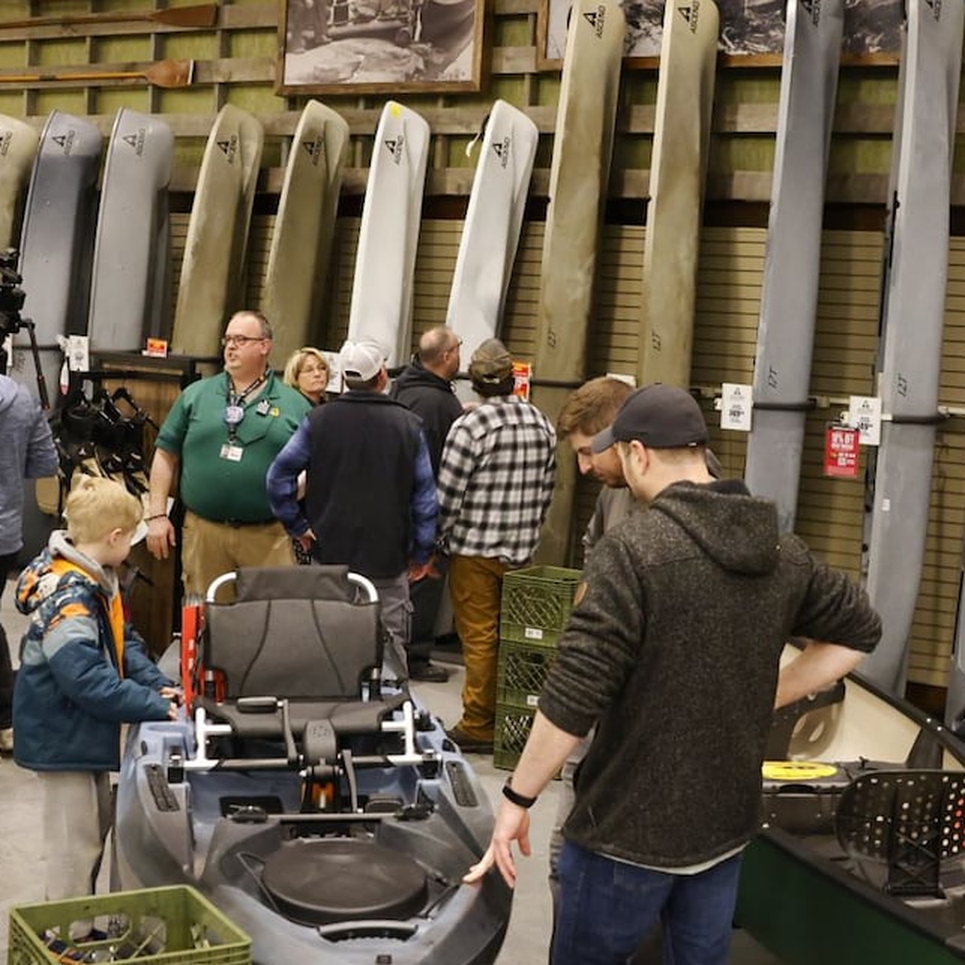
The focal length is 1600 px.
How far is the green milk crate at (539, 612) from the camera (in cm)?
527.7
